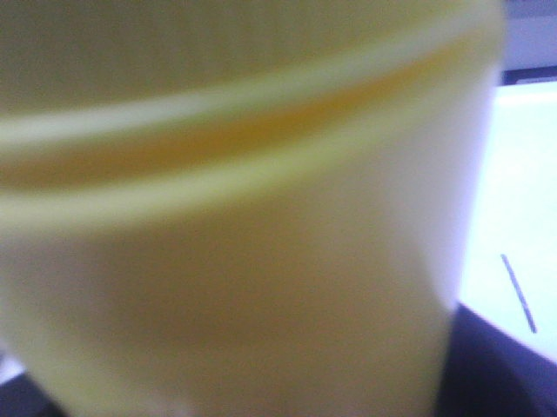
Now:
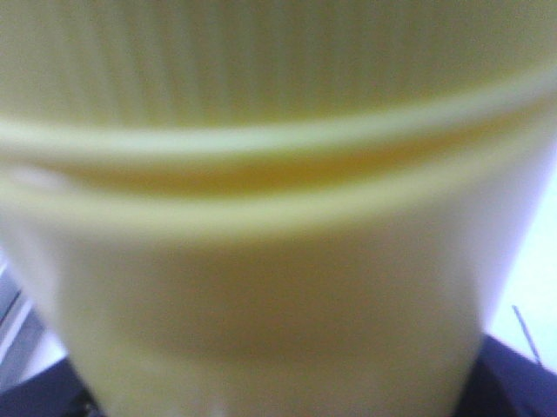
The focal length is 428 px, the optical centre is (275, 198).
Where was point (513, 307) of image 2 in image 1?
[502, 257]
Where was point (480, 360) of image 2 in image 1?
on the gripper
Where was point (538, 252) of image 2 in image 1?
[538, 201]
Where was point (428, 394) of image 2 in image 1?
on the gripper
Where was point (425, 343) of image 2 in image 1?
on the gripper
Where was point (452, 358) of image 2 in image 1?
on the gripper
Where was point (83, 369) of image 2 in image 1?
on the gripper
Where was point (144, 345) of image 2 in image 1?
on the gripper
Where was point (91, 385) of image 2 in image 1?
on the gripper
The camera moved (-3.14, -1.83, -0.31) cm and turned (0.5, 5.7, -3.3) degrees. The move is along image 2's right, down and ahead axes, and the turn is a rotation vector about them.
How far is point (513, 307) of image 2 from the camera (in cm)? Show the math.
Same point in image 1: (502, 257)
Lens distortion: small
With the camera's turn undone = (502, 257) rotated by (-0.5, -5.7, 3.3) degrees = (447, 269)
Shift in x = 447 - 513 = -66 px
Pixels from centre = 447 - 275 = 172 px
Depth = (focal length * move right - pixels from centre * move ahead) / shift = (428 * (-3.14) - 172 * (-0.31)) / (-66) = (-1343.92 - (-53.32)) / (-66) = -1290.6 / (-66) = 19.6 cm
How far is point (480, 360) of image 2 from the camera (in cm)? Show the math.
Same point in image 1: it moves with the camera, so can't triangulate
Depth by eye ≈ 7.7 cm
